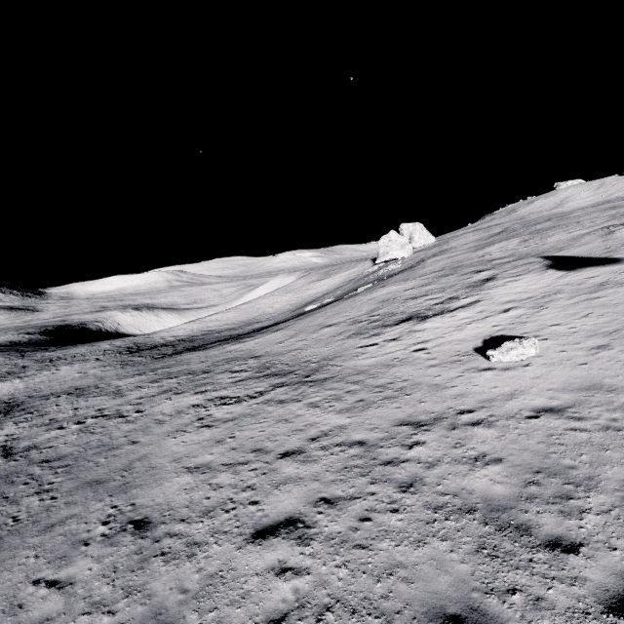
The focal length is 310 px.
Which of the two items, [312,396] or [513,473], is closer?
[513,473]

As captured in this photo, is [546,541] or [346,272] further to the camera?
[346,272]

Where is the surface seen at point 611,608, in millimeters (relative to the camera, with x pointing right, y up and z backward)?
(4756, -4709, -4949)

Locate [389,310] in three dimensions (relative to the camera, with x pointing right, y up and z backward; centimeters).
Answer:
(614, 12, -2473)

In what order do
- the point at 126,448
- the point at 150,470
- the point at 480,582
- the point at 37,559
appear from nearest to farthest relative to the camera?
the point at 480,582, the point at 37,559, the point at 150,470, the point at 126,448

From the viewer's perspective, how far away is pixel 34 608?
24.5ft

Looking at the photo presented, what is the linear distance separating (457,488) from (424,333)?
11.2 meters

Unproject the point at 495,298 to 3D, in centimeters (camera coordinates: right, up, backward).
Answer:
(1160, 83, -1969)

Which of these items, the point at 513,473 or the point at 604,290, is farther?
the point at 604,290

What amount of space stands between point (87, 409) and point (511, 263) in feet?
115

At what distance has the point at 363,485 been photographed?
8797 millimetres

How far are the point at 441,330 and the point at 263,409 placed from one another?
428 inches

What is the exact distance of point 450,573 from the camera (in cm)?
603

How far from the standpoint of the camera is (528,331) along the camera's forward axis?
14.6 metres

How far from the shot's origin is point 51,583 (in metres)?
8.09

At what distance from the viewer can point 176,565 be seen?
7.77m

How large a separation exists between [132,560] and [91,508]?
386cm

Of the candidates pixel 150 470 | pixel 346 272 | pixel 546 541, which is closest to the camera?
pixel 546 541

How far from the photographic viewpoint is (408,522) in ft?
24.0

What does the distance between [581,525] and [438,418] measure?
4.63 meters

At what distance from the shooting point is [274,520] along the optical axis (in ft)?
27.6

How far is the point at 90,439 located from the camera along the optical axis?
1675 centimetres

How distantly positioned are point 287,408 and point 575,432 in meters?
10.5
